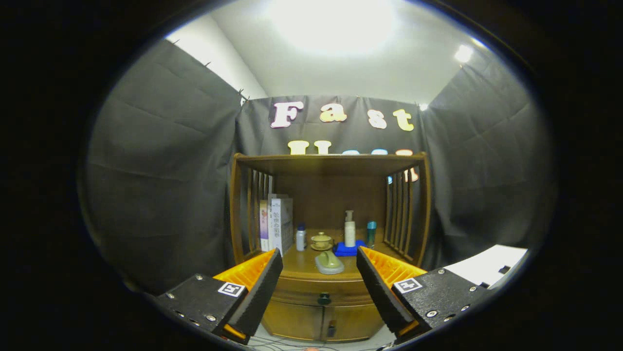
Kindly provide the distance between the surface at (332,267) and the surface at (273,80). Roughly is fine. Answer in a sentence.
The Euclidean distance from the surface at (332,267) to the surface at (273,80) measures 3038 mm.
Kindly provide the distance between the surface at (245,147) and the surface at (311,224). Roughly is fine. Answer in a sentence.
The Euclidean distance from the surface at (245,147) to the surface at (311,224) measures 884 mm.
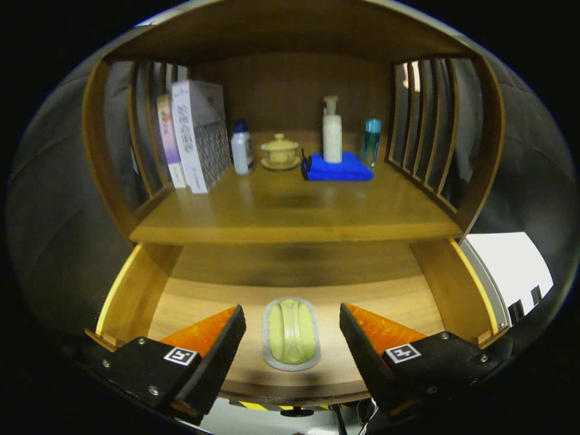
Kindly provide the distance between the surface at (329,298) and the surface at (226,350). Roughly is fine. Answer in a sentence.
The Euclidean distance from the surface at (329,298) to the surface at (226,350) measures 218 mm.
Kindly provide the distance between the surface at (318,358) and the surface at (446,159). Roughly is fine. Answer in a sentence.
The Euclidean distance from the surface at (318,358) to the surface at (446,159) measures 405 mm.
